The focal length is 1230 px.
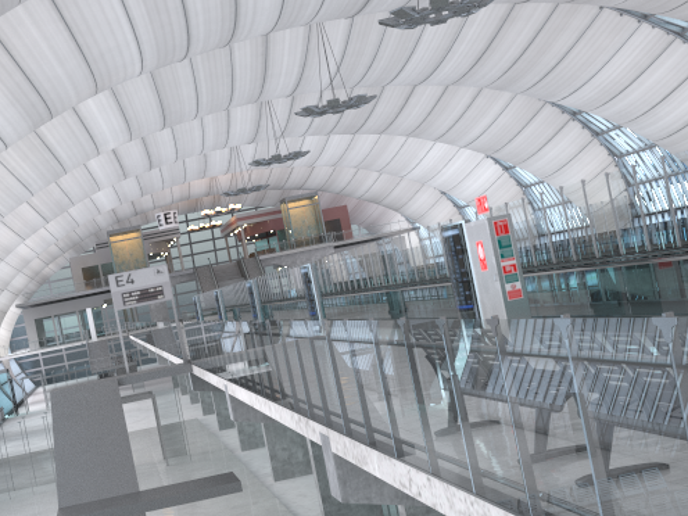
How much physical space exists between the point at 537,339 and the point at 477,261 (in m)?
12.1

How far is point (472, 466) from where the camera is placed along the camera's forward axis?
286 inches

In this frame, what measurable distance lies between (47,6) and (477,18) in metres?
28.5

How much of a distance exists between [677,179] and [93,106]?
46.6 metres

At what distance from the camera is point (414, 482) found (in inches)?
349

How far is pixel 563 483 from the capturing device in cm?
581

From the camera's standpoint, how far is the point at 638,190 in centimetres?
1887

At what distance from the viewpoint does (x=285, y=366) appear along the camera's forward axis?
14.1 m

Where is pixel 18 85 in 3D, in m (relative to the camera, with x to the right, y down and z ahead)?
(-11.63, -6.19, 43.29)

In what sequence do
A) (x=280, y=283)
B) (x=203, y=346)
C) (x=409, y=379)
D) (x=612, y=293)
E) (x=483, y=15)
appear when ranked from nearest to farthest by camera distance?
(x=409, y=379)
(x=612, y=293)
(x=203, y=346)
(x=280, y=283)
(x=483, y=15)

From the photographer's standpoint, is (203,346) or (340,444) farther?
(203,346)

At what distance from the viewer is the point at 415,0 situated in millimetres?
51190

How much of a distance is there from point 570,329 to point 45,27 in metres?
38.9

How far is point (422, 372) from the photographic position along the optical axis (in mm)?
7982

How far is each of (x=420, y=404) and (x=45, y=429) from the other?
4391 cm

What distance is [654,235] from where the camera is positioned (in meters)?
18.7

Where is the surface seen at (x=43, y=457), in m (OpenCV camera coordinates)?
(-12.35, 8.21, 49.64)

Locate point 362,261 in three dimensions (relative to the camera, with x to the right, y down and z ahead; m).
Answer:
(0.55, 0.11, 38.12)

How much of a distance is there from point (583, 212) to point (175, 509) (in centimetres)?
2245

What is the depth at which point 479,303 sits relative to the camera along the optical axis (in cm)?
1860

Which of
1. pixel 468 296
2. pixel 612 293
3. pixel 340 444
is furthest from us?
pixel 468 296

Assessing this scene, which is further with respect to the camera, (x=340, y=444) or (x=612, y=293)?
(x=612, y=293)

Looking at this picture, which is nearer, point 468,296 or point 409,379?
point 409,379
